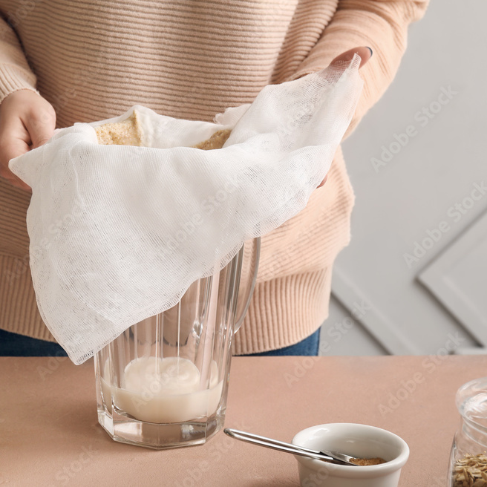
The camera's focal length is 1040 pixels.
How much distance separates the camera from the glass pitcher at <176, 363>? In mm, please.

919 millimeters.

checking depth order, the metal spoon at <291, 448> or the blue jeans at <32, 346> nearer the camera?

The metal spoon.

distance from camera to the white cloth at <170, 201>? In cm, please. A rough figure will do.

81 centimeters.

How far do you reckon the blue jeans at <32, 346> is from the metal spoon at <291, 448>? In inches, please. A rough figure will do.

18 inches.

